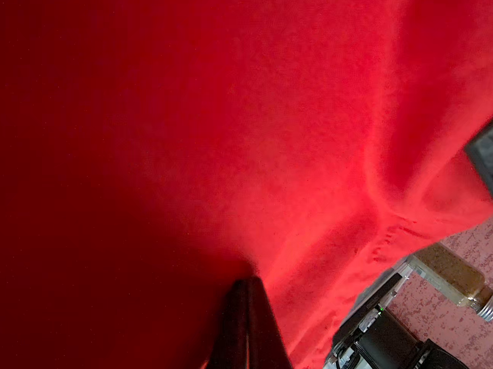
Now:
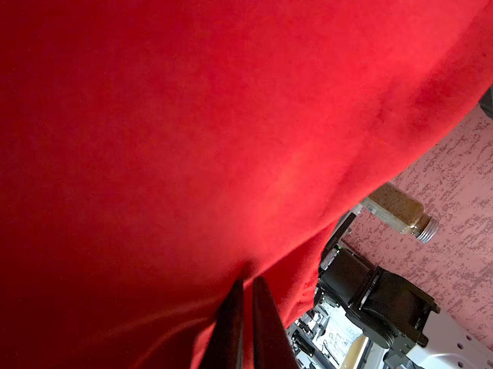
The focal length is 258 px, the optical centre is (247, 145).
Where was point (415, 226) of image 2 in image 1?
[474, 299]
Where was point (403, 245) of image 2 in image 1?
[464, 326]
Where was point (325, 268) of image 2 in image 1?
[363, 329]
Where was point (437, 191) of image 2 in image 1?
out of view
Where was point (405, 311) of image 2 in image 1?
out of view
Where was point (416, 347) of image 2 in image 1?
out of view
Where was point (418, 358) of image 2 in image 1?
out of view
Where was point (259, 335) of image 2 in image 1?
on the gripper
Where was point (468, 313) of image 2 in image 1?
out of view
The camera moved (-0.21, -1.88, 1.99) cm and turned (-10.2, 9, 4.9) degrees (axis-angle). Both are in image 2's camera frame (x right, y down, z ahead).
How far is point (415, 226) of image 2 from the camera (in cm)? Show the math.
In image 1: (474, 299)
Lens distortion: small, but non-square pixels can throw off triangulation
Estimated depth ≈ 43.8 cm
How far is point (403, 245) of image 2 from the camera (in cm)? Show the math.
In image 1: (464, 326)
Lens distortion: small, but non-square pixels can throw off triangulation
Estimated depth ≈ 65.9 cm
